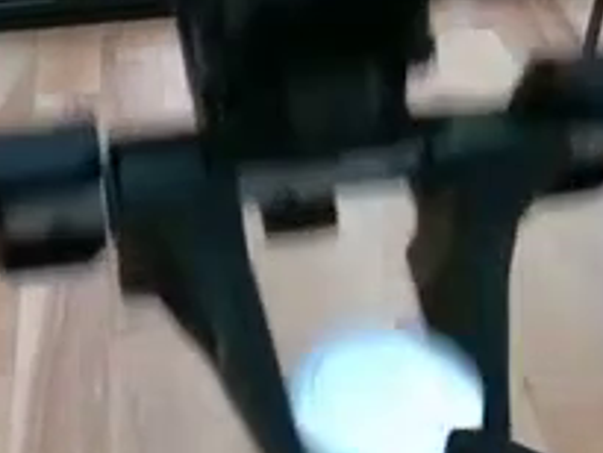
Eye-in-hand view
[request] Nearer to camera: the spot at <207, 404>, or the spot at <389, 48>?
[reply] the spot at <389, 48>
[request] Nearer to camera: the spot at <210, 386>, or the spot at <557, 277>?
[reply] the spot at <210, 386>
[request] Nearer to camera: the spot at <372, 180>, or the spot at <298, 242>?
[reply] the spot at <372, 180>
